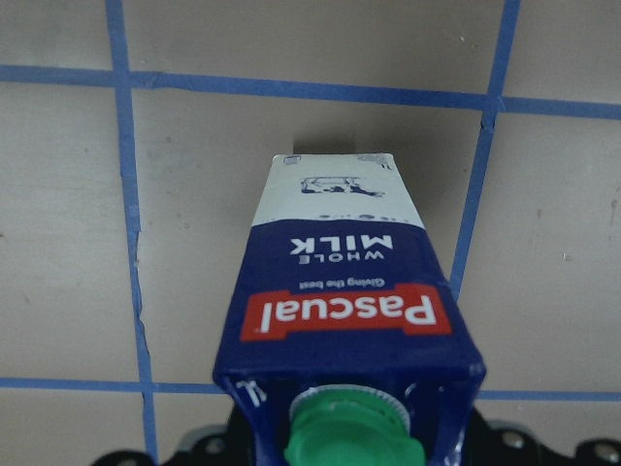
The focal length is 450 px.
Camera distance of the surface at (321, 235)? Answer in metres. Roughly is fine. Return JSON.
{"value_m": 0.18}
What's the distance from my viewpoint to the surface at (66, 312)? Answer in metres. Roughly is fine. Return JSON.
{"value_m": 0.34}
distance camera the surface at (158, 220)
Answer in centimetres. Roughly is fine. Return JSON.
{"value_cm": 32}
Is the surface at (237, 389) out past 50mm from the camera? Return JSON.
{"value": true}
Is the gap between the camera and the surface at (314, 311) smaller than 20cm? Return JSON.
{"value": true}
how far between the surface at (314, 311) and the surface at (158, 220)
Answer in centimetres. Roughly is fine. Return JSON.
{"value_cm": 21}
